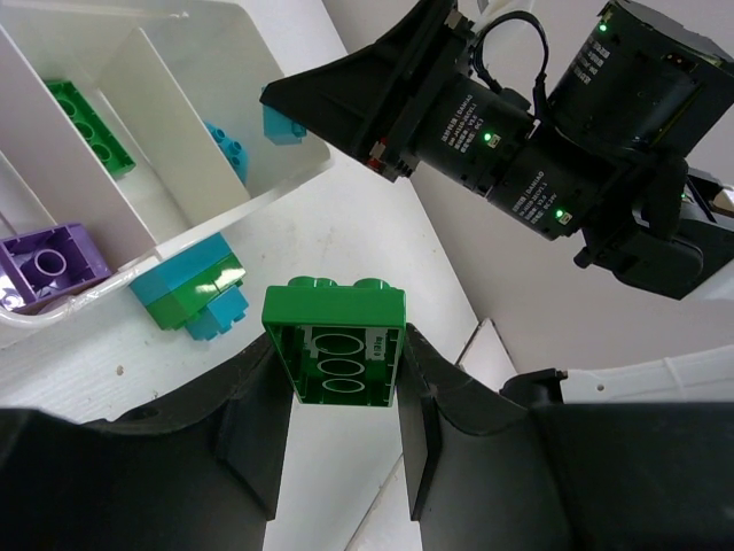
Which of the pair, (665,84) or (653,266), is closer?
(665,84)

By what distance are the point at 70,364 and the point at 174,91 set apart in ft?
0.583

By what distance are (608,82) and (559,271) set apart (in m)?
0.560

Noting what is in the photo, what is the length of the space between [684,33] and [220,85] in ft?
1.026

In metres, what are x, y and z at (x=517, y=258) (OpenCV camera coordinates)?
(0.247, -0.039, 0.746)

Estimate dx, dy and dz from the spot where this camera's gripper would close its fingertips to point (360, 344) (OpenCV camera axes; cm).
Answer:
(0.4, 0.0, -3.3)

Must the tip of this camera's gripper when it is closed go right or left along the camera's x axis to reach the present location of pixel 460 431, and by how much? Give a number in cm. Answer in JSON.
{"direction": "right", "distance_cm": 1.8}

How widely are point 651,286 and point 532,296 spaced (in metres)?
0.495

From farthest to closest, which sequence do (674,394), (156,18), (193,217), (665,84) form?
(674,394)
(193,217)
(156,18)
(665,84)

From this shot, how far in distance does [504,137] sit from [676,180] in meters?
0.090

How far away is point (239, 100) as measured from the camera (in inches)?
14.34

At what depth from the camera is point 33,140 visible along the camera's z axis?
231mm

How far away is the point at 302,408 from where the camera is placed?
37.0 centimetres

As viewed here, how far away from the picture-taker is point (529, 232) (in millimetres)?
725

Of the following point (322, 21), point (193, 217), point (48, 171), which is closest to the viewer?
point (48, 171)

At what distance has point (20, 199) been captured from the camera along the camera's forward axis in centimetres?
24.6

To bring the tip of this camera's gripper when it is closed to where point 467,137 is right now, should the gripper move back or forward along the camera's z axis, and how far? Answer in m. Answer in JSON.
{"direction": "forward", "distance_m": 0.101}

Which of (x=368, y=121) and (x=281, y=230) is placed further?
(x=281, y=230)

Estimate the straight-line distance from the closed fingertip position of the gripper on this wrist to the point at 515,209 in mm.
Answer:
159

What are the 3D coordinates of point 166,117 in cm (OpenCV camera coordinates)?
(-13.5, -11.0, 29.8)

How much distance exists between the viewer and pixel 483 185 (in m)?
0.264

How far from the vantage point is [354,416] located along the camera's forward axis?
0.420m

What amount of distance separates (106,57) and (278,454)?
295mm

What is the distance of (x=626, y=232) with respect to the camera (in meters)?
0.247

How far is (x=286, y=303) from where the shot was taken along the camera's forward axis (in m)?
0.102

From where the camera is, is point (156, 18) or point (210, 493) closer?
point (210, 493)

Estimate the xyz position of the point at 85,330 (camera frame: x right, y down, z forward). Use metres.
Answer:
(-0.163, 0.028, 0.255)
